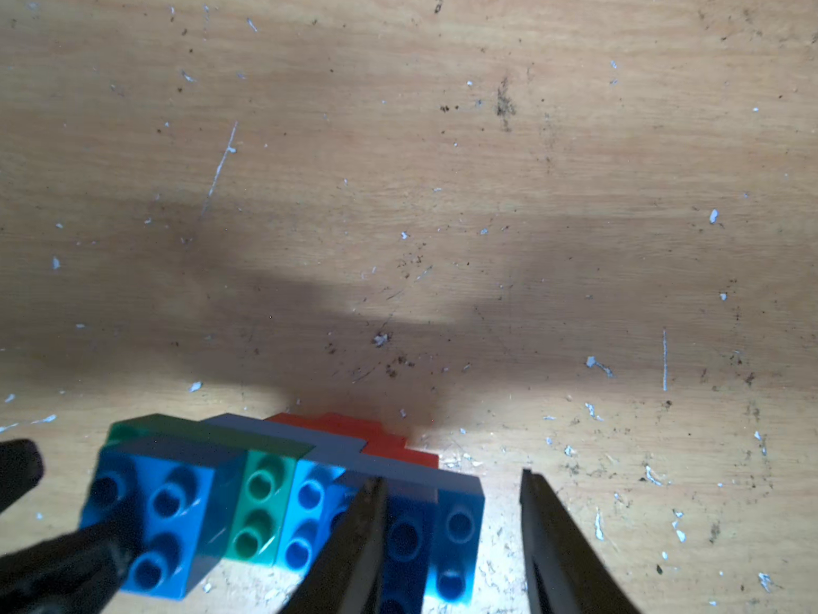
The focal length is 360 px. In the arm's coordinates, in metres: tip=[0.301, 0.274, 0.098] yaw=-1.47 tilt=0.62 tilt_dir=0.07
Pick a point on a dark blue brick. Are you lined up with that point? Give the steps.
Dark blue brick: pixel (409, 534)
Spot straight below the gripper: (441, 427)
Gap right in the image ≈ -0.010 m
Gap up in the image ≈ -0.009 m
Image right, in the arm's axes = (cos(yaw), sin(yaw)) = (cos(-1.47), sin(-1.47)) = (0.101, -0.995)
Image up, in the arm's axes = (-sin(yaw), cos(yaw)) = (0.995, 0.101)
Move = gap right × image right + gap up × image up = -0.010 × (0.101, -0.995) + (-0.009) × (0.995, 0.101) = (-0.010, 0.009) m
Goal = tip + move = (0.301, 0.274) + (-0.010, 0.009) = (0.291, 0.283) m
Distance to move = √((-0.010)² + 0.009²) = 0.013 m
Lined up (within 0.02 m)? 0.013 < 0.02, so yes
